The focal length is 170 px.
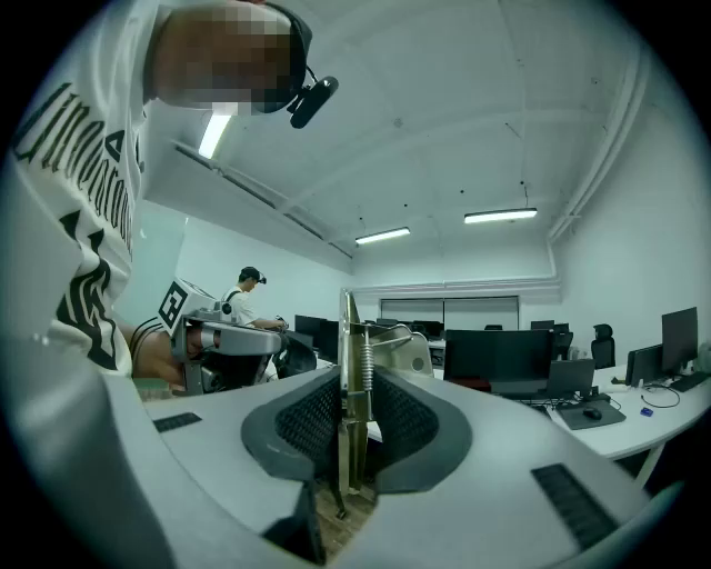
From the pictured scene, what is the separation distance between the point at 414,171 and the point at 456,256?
7.691 ft

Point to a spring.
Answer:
[367,367]

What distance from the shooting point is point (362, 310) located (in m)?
4.98

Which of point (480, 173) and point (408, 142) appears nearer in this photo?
point (408, 142)

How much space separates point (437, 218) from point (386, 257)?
6.027 ft

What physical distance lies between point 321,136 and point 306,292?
3020mm

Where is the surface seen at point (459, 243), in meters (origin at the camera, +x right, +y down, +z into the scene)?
(2.515, -1.006, 3.722)

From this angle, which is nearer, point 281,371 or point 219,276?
point 281,371

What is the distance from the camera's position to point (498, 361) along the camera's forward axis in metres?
0.71

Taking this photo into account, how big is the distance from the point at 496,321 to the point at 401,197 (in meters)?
3.54

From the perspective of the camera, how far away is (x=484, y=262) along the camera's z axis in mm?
3378

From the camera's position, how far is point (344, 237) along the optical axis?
4223mm

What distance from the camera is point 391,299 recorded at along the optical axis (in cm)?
473.6

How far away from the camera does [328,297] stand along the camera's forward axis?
14.122 ft

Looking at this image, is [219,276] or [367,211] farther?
[367,211]

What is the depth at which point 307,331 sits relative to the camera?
203.5 centimetres

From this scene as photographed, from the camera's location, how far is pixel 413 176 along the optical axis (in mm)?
2420

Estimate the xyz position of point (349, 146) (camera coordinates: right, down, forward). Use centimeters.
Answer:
(-11.7, -200.9, 203.0)
